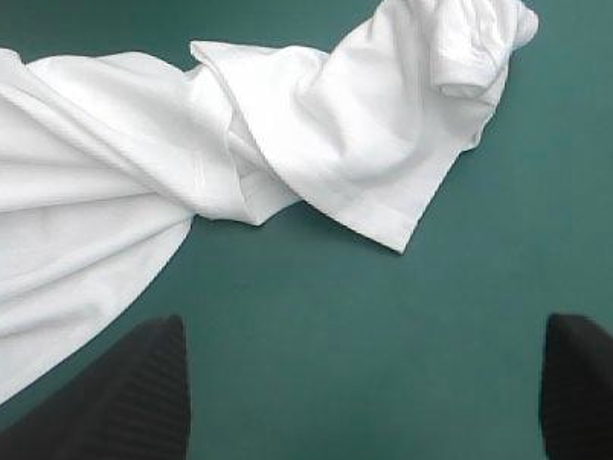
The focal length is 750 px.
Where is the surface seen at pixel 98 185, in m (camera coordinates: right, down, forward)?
(-0.110, -0.024, 0.406)

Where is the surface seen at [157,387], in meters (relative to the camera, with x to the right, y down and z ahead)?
(-0.021, 0.022, 0.109)

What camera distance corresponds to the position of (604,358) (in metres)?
0.101

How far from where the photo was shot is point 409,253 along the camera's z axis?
1.405 ft

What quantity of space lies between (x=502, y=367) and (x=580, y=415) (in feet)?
1.038

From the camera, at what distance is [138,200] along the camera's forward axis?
0.408 meters

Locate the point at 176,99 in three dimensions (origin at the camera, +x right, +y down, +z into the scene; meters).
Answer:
(-0.071, -0.071, 0.410)

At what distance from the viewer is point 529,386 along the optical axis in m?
0.406

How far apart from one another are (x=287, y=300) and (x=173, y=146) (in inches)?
4.15

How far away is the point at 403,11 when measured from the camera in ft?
1.309

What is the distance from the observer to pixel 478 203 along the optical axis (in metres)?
0.434

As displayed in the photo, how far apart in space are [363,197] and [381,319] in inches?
2.68

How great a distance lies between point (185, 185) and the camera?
416mm

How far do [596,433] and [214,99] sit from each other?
1.105 feet

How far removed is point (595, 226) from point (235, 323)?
212mm

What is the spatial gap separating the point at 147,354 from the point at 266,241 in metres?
0.327

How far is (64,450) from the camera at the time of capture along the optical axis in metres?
0.084

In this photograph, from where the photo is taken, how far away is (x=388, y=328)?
0.417 m
